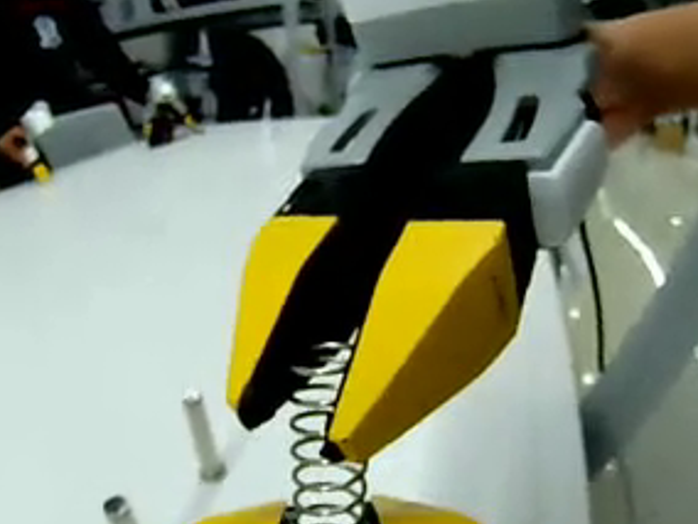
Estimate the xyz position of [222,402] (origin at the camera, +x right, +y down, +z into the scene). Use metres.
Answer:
(-0.086, 0.097, 0.342)

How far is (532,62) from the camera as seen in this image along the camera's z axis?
0.458ft

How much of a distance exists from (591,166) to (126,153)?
1468mm

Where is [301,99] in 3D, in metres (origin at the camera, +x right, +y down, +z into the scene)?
(-0.193, -0.670, 2.071)

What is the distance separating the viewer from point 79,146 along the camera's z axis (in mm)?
1364

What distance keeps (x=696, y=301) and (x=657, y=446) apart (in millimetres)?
84

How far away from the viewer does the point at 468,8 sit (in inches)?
5.55

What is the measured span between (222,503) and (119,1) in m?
2.678

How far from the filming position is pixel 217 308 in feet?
1.544

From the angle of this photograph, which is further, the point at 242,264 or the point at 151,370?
the point at 242,264

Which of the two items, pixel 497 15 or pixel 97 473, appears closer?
pixel 497 15

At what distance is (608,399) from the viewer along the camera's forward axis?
29.8 cm

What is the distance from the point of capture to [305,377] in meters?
0.102

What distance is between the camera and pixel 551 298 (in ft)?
1.474

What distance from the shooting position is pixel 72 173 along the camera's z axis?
47.12 inches

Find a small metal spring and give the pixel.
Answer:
(325,463)

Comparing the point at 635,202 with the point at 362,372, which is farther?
the point at 635,202

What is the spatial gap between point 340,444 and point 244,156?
113.6 centimetres
